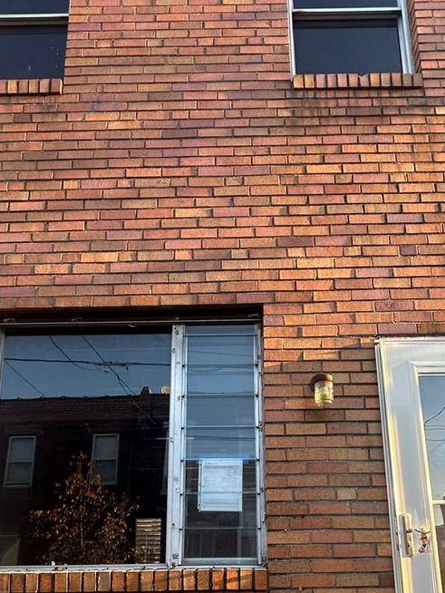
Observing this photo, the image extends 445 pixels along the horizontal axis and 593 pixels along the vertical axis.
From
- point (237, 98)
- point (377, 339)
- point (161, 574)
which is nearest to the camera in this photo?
point (161, 574)

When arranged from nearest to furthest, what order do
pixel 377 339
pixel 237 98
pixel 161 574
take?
pixel 161 574 < pixel 377 339 < pixel 237 98

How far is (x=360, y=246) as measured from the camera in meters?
4.23

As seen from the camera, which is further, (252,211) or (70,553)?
(252,211)

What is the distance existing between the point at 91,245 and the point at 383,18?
2804 mm

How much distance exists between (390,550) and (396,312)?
1406mm

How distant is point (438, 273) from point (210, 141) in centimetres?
167

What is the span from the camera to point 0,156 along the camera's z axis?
4650 millimetres

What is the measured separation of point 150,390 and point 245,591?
4.37ft

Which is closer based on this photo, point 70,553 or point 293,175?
point 70,553

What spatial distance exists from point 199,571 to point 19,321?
1916 mm

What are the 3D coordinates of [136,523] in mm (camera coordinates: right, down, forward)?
(-489, 1280, 3609)

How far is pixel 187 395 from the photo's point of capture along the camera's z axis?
397 centimetres

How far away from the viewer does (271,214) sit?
4349mm

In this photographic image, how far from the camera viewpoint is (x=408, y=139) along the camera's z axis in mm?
4618

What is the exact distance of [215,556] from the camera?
3.50 m

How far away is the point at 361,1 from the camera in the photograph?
5.47 metres

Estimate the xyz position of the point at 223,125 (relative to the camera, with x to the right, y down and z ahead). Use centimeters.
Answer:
(1, -104, 469)

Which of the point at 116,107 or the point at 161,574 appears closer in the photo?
the point at 161,574

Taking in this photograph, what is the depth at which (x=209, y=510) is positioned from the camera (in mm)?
3637

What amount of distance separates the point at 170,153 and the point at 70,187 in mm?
672

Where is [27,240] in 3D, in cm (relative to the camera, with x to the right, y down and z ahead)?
(-120, -30, 434)

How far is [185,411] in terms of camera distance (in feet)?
12.9
